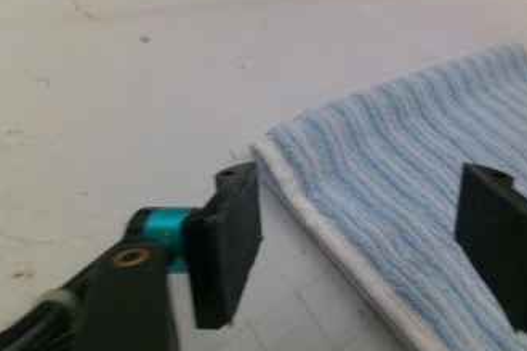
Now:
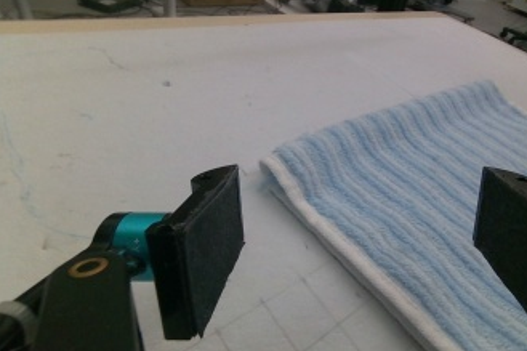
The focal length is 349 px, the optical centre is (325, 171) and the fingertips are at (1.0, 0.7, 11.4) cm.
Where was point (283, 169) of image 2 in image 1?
[278, 158]
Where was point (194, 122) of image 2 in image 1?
[176, 91]
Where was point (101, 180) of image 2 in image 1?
[60, 166]
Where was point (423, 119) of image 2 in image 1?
[443, 92]
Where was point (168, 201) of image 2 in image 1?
[142, 194]
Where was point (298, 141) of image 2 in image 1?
[298, 121]
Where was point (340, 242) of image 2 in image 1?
[342, 251]
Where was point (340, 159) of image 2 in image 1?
[346, 143]
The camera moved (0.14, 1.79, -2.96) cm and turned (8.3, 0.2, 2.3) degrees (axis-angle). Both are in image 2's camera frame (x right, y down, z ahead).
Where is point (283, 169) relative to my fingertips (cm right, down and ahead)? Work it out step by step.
Match in image 1: (278, 158)
Lens distortion: small
Corrected for the turn = (278, 158) rotated by (-8.3, -0.2, -2.3) degrees = (277, 211)
Shift in y = 211 - 169 = 42 px
Pixels from centre = 211 - 171 = 40 px
Depth = (focal length × move down - pixels from centre × move ahead) / shift = (349 × 1.79 - 40 × (-2.96)) / 42 = (624.71 - (-118.4)) / 42 = 743.11 / 42 = 17.7 cm
Right of the camera = (x - centre x) × depth / focal length = (283 - 325) × 17.7 / 349 = -2.1 cm
Down from the camera = (y - centre y) × depth / focal length = (169 - 171) × 17.7 / 349 = -0.1 cm
Offset = (right, down, depth) - fingertips = (-2.1, -0.1, 17.7) - (1.0, 0.7, 11.4) = (-3.1, -0.8, 6.3) cm
Would the fingertips close on that exact spot? no
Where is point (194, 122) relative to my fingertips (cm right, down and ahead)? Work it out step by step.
Match in image 1: (176, 91)
Lens distortion: small
Corrected for the turn = (176, 91) rotated by (-8.3, -0.2, -2.3) degrees = (176, 149)
Shift in y = 149 - 122 = 27 px
Pixels from centre = 149 - 171 = -22 px
Depth = (focal length × move down - pixels from centre × move ahead) / shift = (349 × 1.79 - (-22) × (-2.96)) / 27 = (624.71 - 65.12) / 27 = 559.59 / 27 = 20.7 cm
Right of the camera = (x - centre x) × depth / focal length = (194 - 325) × 20.7 / 349 = -7.8 cm
Down from the camera = (y - centre y) × depth / focal length = (122 - 171) × 20.7 / 349 = -2.9 cm
Offset = (right, down, depth) - fingertips = (-7.8, -2.9, 20.7) - (1.0, 0.7, 11.4) = (-8.8, -3.6, 9.3) cm
Would the fingertips close on that exact spot? no
